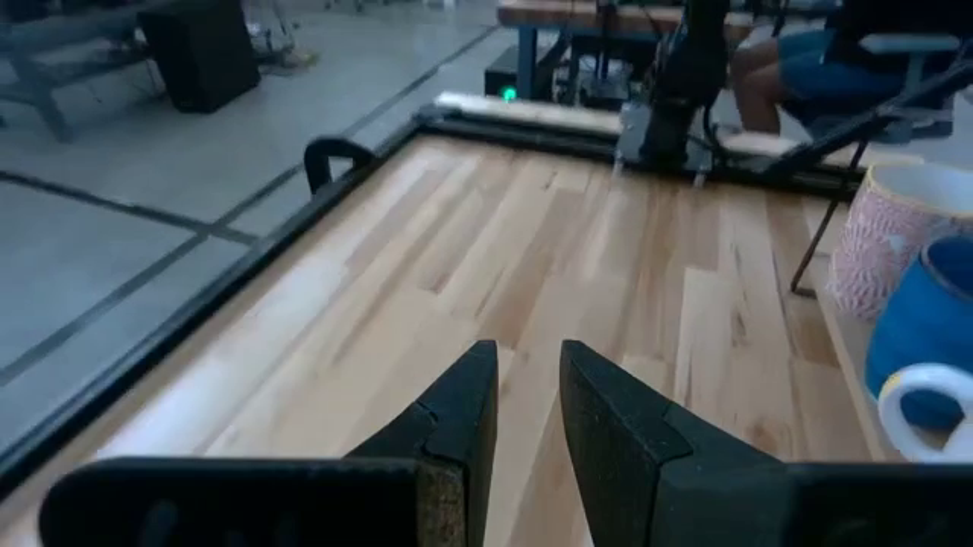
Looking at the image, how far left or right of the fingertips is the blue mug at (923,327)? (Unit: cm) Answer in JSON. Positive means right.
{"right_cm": 24.8}

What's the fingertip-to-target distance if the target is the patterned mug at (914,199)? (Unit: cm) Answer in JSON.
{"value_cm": 39.6}

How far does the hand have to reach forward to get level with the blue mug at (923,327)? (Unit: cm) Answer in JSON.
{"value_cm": 16.8}

